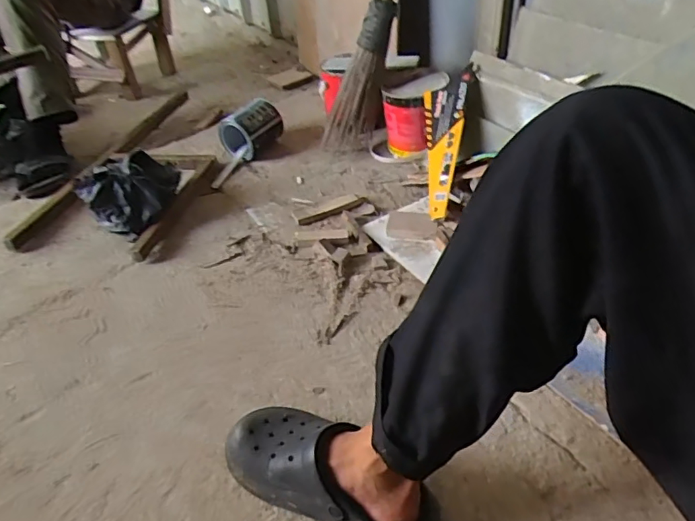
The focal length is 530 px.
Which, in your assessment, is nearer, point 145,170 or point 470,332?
point 470,332

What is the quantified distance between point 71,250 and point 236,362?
0.517 metres

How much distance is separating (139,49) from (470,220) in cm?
195.8

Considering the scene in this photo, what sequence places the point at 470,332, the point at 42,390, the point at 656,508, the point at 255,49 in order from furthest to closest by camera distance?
the point at 255,49 > the point at 42,390 > the point at 656,508 > the point at 470,332

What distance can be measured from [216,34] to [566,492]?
2191 mm

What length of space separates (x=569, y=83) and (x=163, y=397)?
2.920 ft

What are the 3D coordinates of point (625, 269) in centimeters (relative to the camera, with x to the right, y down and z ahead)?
(18.4, 0.6, 35.0)

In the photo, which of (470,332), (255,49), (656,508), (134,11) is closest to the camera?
(470,332)

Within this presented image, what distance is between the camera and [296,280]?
0.964 metres

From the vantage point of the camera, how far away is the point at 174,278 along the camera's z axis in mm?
997

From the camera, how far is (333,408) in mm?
760

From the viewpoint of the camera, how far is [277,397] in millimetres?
778

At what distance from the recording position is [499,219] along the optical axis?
391 millimetres

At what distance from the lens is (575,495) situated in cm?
63.4

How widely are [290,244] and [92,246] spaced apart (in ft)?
1.390

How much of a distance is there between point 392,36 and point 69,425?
3.285ft

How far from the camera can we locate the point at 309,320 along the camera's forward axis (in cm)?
89.3

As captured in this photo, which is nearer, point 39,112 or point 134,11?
point 39,112

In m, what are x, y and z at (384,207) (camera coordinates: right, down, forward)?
(0.080, -0.113, 1.127)

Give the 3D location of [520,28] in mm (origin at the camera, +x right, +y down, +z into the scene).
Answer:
(347, -465, 1057)

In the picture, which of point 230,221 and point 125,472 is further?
point 230,221

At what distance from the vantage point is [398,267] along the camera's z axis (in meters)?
0.972

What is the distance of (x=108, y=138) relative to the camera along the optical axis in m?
1.559
